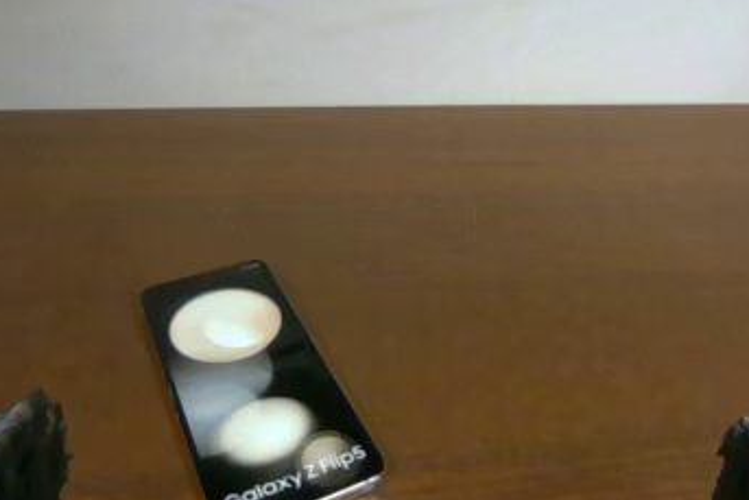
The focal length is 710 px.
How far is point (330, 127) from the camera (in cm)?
58.1
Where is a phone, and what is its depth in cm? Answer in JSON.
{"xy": [287, 457], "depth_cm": 29.2}
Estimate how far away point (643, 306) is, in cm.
39.2
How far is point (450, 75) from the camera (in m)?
0.61
